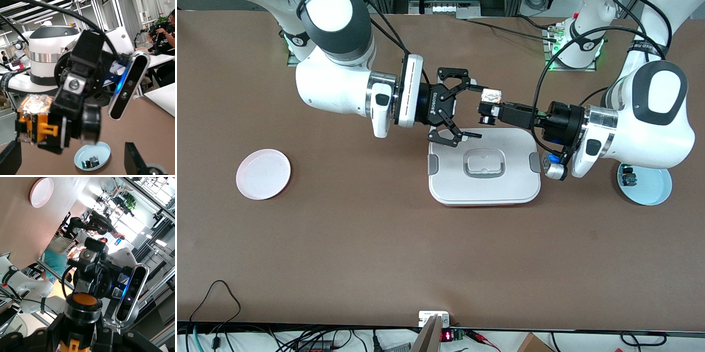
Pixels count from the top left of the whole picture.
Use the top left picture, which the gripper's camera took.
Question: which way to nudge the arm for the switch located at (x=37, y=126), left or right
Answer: left

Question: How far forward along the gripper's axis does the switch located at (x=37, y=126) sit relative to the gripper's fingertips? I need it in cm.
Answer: 3.4

